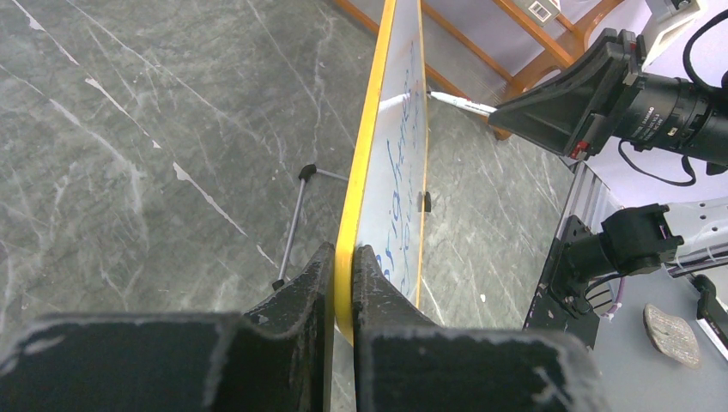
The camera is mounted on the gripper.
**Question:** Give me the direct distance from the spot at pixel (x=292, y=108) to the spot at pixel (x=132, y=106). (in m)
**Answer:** 0.172 metres

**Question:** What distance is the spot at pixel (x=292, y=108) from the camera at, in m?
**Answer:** 0.459 metres

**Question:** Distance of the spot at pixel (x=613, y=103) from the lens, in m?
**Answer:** 0.306 metres

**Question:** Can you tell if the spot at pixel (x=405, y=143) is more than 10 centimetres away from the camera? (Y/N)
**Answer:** Y

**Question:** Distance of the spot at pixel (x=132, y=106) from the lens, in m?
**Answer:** 0.360 metres

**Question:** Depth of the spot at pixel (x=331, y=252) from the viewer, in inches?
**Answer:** 5.1 inches

